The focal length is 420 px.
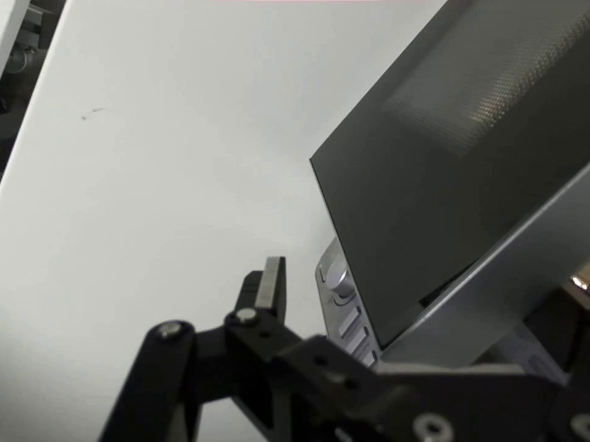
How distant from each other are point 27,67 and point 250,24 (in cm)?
37.6

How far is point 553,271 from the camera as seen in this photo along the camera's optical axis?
13.2 cm

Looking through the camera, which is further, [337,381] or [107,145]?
[107,145]

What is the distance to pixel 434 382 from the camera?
0.086m

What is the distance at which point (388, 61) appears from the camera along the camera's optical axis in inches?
13.31

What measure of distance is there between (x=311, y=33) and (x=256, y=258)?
0.201 meters

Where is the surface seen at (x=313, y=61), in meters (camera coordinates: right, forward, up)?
(0.015, 0.335, 0.128)

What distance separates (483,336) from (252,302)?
0.081 meters

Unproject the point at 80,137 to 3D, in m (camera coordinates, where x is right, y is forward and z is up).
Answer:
(-0.172, 0.348, 0.067)

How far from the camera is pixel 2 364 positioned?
429 mm

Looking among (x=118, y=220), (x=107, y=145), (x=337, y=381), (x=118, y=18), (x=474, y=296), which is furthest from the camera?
(x=118, y=220)

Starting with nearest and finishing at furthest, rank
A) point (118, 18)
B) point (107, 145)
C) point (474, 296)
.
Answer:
1. point (474, 296)
2. point (118, 18)
3. point (107, 145)

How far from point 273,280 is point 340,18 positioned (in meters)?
0.258

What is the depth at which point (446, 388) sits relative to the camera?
3.32 inches

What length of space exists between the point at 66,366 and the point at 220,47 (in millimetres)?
345

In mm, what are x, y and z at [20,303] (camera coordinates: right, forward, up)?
(-254, 403, -77)

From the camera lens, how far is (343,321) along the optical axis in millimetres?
287

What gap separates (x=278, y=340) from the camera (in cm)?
10.5

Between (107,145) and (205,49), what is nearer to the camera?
(205,49)

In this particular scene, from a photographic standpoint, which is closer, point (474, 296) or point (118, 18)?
point (474, 296)

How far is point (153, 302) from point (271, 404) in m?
0.338

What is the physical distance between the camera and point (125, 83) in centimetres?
33.4

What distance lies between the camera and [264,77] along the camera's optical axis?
33.8 centimetres
